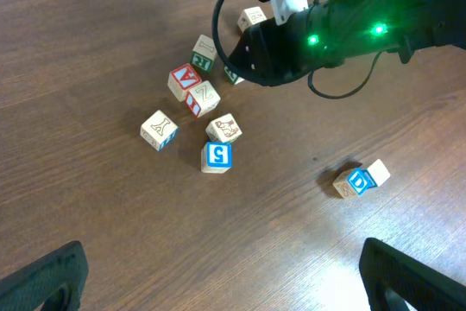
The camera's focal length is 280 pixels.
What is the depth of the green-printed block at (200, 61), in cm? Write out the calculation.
Physical size ≈ 2.8 cm
Edge pixels: (192, 57), (211, 67)
Size in the image = sqrt((211 - 192)^2 + (67 - 57)^2) = 21 px
Depth = focal length * physical size / size in the image = 280 * 2.8 / 21 = 37.3 cm
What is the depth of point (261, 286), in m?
0.33
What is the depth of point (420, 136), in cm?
48.3
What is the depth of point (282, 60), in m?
0.30
